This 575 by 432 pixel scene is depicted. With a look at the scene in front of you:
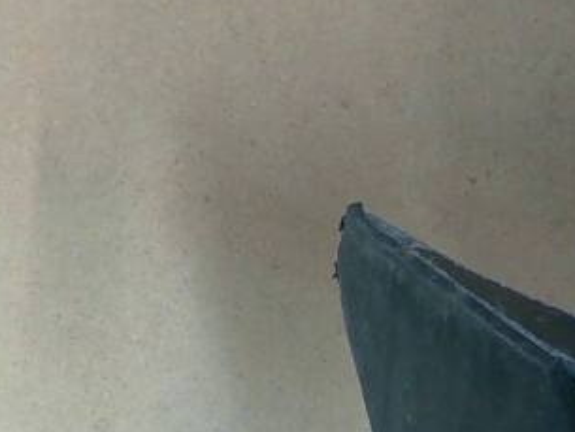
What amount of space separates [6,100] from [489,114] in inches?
4.87

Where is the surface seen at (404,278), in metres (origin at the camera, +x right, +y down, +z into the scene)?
(0.016, 0.008, 0.123)

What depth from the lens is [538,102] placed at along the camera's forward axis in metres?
0.178

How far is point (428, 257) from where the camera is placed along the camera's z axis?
123 mm

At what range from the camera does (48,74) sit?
211mm

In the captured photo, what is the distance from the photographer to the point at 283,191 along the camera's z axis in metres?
0.193

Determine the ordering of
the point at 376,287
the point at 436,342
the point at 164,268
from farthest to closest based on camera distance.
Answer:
the point at 164,268
the point at 376,287
the point at 436,342

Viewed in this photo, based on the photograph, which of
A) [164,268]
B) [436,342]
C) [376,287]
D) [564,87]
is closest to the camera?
[436,342]

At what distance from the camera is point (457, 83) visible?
0.597ft

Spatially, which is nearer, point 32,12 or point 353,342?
point 353,342

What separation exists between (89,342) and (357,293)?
91 mm

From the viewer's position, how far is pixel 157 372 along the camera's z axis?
0.665ft

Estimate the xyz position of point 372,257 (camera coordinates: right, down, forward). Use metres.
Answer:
(0.013, 0.006, 0.136)

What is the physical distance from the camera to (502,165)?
0.590 ft

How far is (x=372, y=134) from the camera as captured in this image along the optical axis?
7.37 inches

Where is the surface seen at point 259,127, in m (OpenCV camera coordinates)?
(-0.007, -0.021, 0.194)

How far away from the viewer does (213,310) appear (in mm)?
198

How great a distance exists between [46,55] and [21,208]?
4.2cm

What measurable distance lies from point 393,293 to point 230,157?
0.079 m

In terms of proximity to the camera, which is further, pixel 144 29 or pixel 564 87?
pixel 144 29

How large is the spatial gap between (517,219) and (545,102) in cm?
2.4

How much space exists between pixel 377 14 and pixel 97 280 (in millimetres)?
95

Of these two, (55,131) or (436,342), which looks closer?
(436,342)
